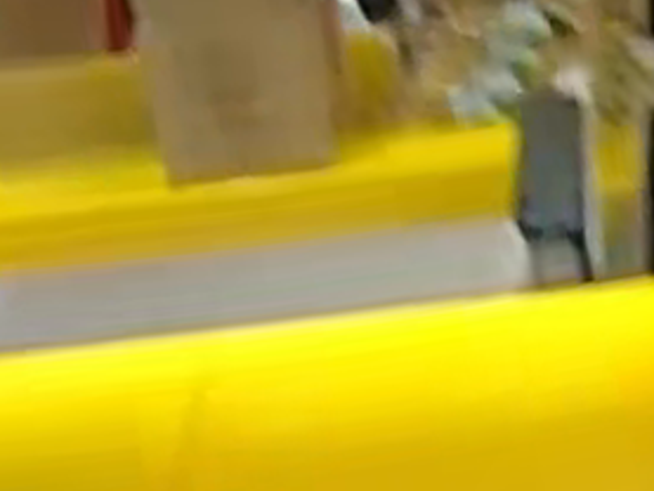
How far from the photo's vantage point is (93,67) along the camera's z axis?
2036 millimetres

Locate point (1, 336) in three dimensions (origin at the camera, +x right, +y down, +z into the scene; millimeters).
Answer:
(-344, 95, 2066)

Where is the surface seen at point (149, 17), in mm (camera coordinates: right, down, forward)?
(-149, -193, 1595)

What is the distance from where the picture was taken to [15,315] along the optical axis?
206.6 cm

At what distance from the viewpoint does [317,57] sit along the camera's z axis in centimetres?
165.1

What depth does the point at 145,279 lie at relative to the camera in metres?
2.104

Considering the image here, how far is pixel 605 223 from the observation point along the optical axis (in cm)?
87.6

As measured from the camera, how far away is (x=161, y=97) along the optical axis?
5.310ft

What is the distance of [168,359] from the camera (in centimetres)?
135.9

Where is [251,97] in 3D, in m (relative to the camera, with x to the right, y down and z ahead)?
(-0.065, -0.128, 1.624)

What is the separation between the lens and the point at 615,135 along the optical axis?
2.802 feet

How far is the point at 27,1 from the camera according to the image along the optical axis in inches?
83.04
